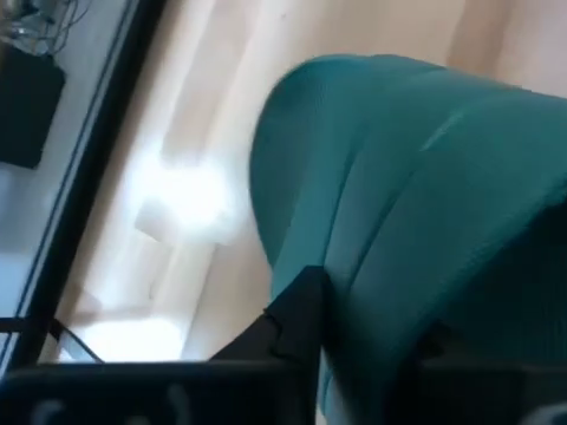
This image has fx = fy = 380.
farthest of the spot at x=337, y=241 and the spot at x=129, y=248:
The spot at x=129, y=248
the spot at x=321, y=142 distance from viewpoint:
0.13 meters
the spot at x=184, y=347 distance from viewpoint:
0.20 meters
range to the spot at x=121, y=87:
0.28 meters
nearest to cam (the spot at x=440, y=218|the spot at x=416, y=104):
The spot at x=440, y=218
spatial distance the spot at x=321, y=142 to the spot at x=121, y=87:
0.22 meters
